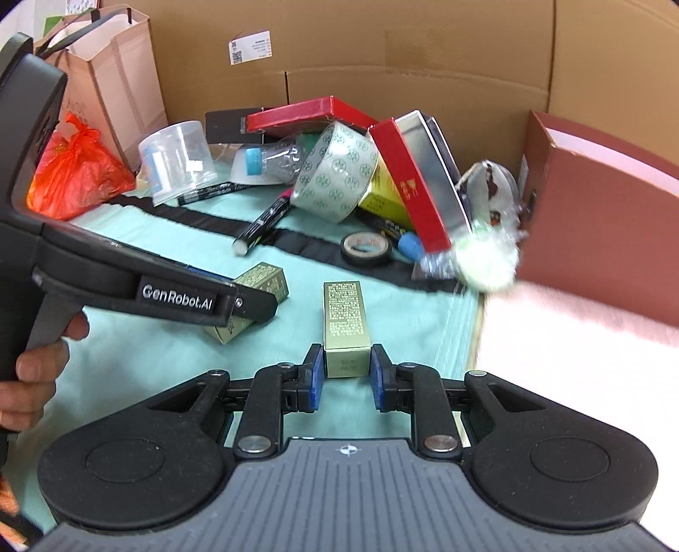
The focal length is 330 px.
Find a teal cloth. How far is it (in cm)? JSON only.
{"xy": [128, 359], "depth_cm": 18.0}
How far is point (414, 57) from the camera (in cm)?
28.9
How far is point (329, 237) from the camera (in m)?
0.27
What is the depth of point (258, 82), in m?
0.37
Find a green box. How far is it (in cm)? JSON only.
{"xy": [345, 326], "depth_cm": 15.0}
